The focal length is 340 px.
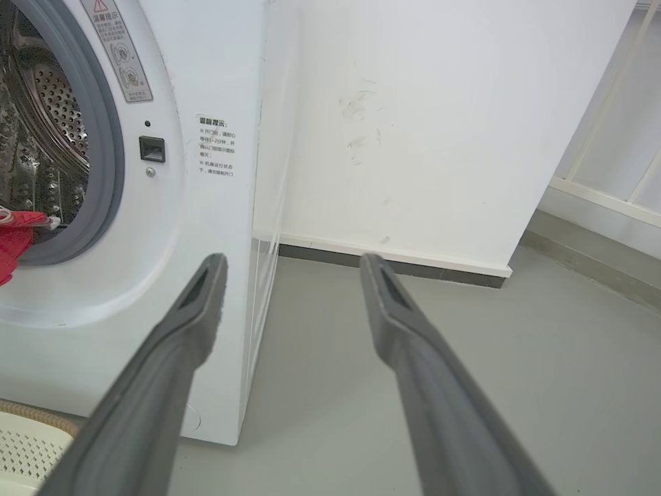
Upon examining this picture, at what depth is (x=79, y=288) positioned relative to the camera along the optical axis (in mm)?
383

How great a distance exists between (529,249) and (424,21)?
968mm

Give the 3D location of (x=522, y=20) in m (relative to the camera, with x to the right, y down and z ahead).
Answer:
(0.400, -0.477, 0.743)

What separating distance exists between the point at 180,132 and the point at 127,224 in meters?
0.126

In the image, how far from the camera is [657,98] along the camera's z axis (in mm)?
1177

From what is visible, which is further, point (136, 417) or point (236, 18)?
point (236, 18)

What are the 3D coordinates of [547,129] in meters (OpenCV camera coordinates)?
(0.516, -0.283, 0.868)

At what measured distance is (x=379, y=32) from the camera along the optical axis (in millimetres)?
750

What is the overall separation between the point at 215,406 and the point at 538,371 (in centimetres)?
73.0

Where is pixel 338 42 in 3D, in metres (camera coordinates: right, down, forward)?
(0.017, -0.457, 0.757)

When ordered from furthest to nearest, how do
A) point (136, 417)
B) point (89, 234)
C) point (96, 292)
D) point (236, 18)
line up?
1. point (96, 292)
2. point (89, 234)
3. point (236, 18)
4. point (136, 417)

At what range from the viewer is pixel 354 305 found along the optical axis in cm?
91.4

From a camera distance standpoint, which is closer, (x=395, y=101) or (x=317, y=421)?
(x=317, y=421)

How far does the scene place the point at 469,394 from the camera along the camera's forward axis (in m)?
0.070

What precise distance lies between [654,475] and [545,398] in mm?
201

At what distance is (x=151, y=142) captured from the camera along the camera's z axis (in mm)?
292

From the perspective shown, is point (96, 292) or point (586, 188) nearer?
point (96, 292)

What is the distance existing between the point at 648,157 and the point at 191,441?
5.261ft

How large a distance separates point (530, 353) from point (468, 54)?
2.319 feet

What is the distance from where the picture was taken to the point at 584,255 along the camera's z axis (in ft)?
4.174

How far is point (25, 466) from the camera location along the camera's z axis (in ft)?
1.363

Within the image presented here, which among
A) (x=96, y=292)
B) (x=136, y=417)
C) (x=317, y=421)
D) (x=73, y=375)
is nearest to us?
(x=136, y=417)

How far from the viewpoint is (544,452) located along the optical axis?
0.645 m
